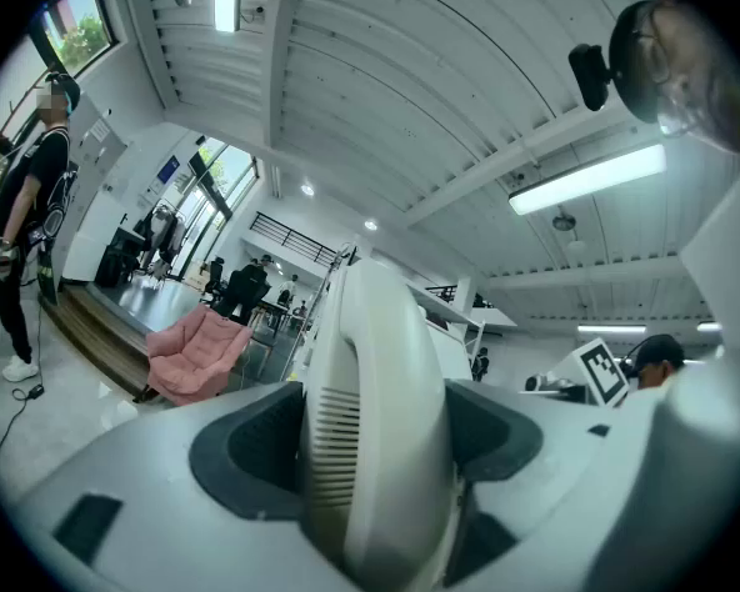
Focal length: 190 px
The camera is separated from the point at x=236, y=211 by 549 cm.
The camera is separated from the point at x=444, y=252 by 264 cm.
The camera is separated from the point at x=465, y=235 by 231 cm.
The camera is separated from the point at x=354, y=189 by 209 cm.
The camera is separated from the point at x=333, y=245 by 782 cm.
The camera is separated from the point at x=488, y=141 by 106 cm.
The range from the camera to the point at x=280, y=212 is 711 cm.
